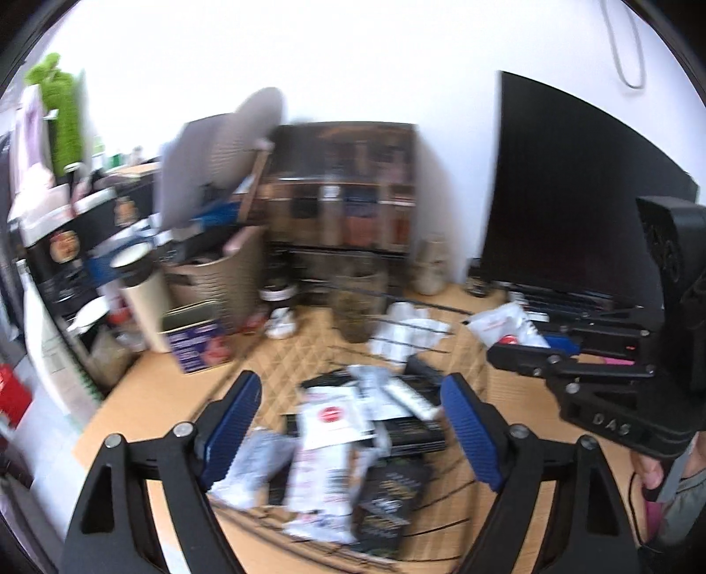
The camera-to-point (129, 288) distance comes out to 294mm.
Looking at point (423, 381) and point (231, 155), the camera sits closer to point (423, 381).
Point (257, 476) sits 176mm from the camera.
